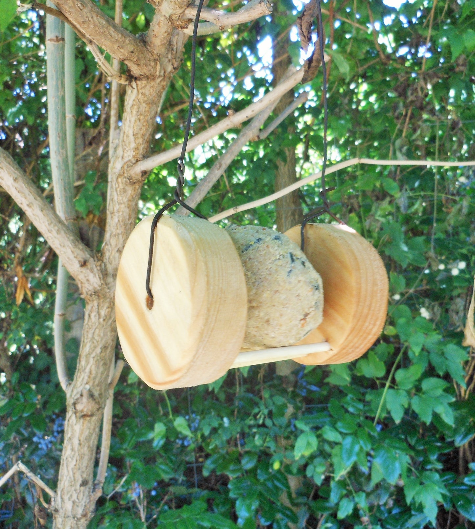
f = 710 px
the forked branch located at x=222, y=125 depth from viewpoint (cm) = 48
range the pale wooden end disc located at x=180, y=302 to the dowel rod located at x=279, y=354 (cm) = 7
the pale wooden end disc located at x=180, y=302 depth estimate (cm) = 34
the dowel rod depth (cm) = 37
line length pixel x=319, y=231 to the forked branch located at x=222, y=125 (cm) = 12
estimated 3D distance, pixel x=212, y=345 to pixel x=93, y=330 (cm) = 23
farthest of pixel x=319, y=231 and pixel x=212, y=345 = pixel x=319, y=231
